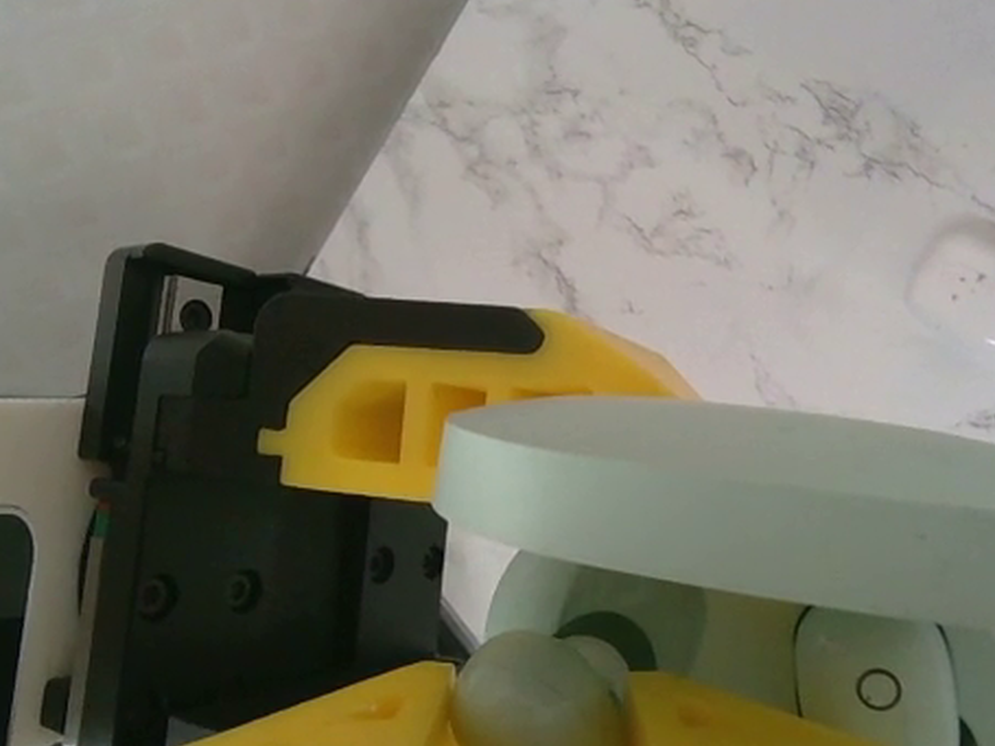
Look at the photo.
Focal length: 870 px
Q: Two claims: the raised lid is to the left of the pale green bean-shaped plastic earbud at (532, 725), or the raised lid is to the right of the pale green bean-shaped plastic earbud at (532, 725), from the camera's view. Which direction appears in the false claim: left or right?
A) left
B) right
A: A
Q: To drag a selection box from the center of the raised lid to the center of the pale green bean-shaped plastic earbud at (532, 725) in top-origin pixel coordinates, would the y displacement be negative or positive?
A) negative
B) positive
A: B
Q: Putting the raised lid into the spot the pale green bean-shaped plastic earbud at (532, 725) currently occupies means moving it which way in the image, right or left?
A) right
B) left
A: B
Q: Would the camera flash's light be stronger by the time it reached the raised lid than at the pale green bean-shaped plastic earbud at (532, 725)?
A) yes
B) no
A: A
